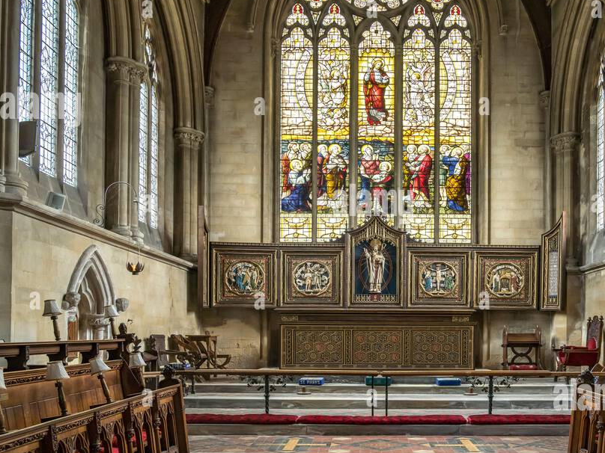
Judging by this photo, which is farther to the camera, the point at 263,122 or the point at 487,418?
the point at 263,122

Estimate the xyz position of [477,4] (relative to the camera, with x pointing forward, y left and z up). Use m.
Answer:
(21.81, -4.81, 6.11)

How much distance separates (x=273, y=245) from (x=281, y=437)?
9.11 m

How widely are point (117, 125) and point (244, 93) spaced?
637 cm

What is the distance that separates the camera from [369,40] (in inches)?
889

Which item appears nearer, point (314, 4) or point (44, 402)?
point (44, 402)

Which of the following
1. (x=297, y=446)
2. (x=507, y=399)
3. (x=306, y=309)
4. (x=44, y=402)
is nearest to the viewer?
(x=44, y=402)

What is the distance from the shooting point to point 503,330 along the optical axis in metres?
19.6

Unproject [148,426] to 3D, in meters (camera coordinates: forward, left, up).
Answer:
(7.90, 1.48, -1.94)

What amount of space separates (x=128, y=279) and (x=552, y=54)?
41.6 ft

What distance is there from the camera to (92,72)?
1570cm

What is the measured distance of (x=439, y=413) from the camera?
1240cm

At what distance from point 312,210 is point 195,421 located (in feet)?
37.2

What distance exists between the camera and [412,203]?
71.6 feet

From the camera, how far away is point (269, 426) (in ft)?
35.9

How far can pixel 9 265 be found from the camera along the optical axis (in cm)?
1069

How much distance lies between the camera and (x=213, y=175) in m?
21.7

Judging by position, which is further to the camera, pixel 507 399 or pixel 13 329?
pixel 507 399

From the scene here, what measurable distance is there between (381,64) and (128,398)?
16676 millimetres

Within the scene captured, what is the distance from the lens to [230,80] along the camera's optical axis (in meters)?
22.0

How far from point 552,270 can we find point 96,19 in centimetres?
1155

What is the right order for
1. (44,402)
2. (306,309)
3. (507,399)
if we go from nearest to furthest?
(44,402), (507,399), (306,309)

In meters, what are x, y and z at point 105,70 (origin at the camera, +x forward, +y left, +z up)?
(16.36, 3.89, 3.10)
